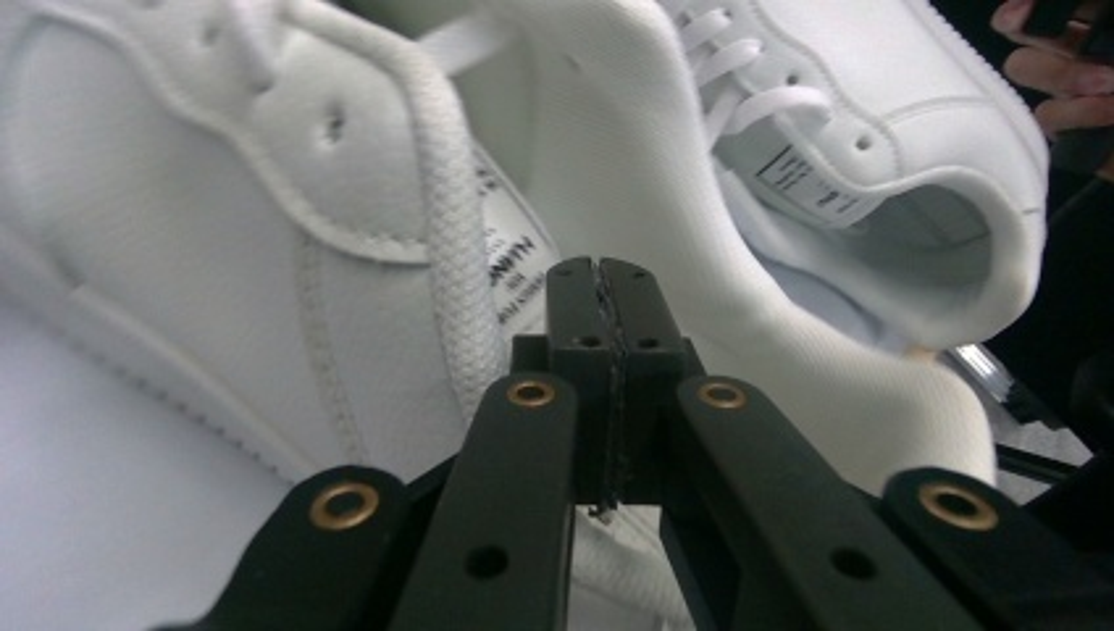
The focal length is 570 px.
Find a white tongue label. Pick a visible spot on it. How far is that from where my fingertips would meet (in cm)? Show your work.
Where the fingertips would meet: pixel (582, 291), depth ~ 10.8 cm
White tongue label: pixel (800, 185), depth ~ 20.3 cm
Forward = object depth - fingertip depth = 20.3 - 10.8 = 9.5 cm
Right of the fingertips ~ 8.2 cm
Down from the fingertips ~ -4.2 cm
Total distance = sqrt(forward**2 + right**2 + down**2) = sqrt(9.5**2 + 8.2**2 + (-4.2)**2) = 13.2 cm
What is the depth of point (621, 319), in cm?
9.4
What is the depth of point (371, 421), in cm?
11.9
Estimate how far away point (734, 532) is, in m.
0.061
